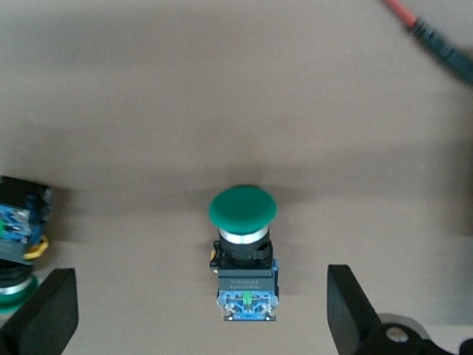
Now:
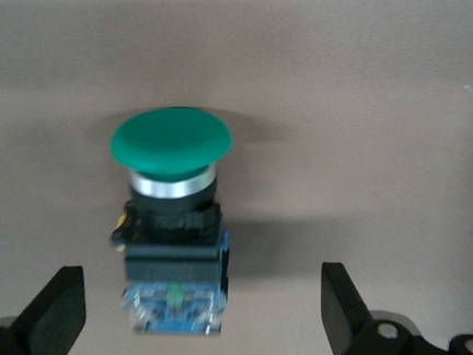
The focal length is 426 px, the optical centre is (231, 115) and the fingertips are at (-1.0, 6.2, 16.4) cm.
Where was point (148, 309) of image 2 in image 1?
[231, 306]
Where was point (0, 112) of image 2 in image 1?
[137, 191]
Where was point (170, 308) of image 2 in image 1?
[244, 305]
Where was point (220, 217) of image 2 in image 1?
[272, 251]
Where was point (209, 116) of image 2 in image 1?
[263, 192]
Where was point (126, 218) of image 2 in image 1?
[216, 252]
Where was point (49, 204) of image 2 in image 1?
[168, 243]
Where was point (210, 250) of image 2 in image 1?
[267, 271]
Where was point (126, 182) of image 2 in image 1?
[216, 233]
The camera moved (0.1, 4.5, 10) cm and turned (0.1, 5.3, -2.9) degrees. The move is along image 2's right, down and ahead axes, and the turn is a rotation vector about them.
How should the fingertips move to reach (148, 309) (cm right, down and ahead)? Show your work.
Same point in image 1: (231, 306)
Lens distortion: small
Corrected for the turn = (231, 306) rotated by (-0.1, -5.3, 2.9) degrees = (182, 307)
Shift in x = 182 − 148 = 34 px
Pixels from centre = 182 − 231 = -49 px
Depth = (focal length × move right − pixels from centre × move ahead) / shift = (426 × 0.1 − (-49) × 10) / 34 = (42.6 − (-490)) / 34 = 532.6 / 34 = 15.7 cm
Right of the camera = (x − centre x) × depth / focal length = (148 − 231) × 15.7 / 426 = -3.1 cm
Down from the camera = (y − centre y) × depth / focal length = (309 − 115) × 15.7 / 426 = 7.1 cm
Offset = (right, down, depth) − fingertips = (-3.1, 7.1, 15.7) − (-1.0, 6.2, 16.4) = (-2.1, 0.9, -0.7) cm
If I closed now, would that point be between the fingertips? maybe
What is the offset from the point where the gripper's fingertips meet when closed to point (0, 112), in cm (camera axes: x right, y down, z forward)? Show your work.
Same point in image 1: (137, 191)
Lens distortion: small
Corrected for the turn = (137, 191) rotated by (-0.1, -5.3, 2.9) degrees = (91, 188)
Shift in x = 91 − 0 = 91 px
Pixels from centre = 91 − 231 = -140 px
Depth = (focal length × move right − pixels from centre × move ahead) / shift = (426 × 0.1 − (-140) × 10) / 91 = (42.6 − (-1400)) / 91 = 1442.6 / 91 = 15.9 cm
Right of the camera = (x − centre x) × depth / focal length = (0 − 231) × 15.9 / 426 = -8.6 cm
Down from the camera = (y − centre y) × depth / focal length = (112 − 115) × 15.9 / 426 = -0.1 cm
Offset = (right, down, depth) − fingertips = (-8.6, -0.1, 15.9) − (-1.0, 6.2, 16.4) = (-7.6, -6.3, -0.5) cm
If I closed now, would that point be between the fingertips? no
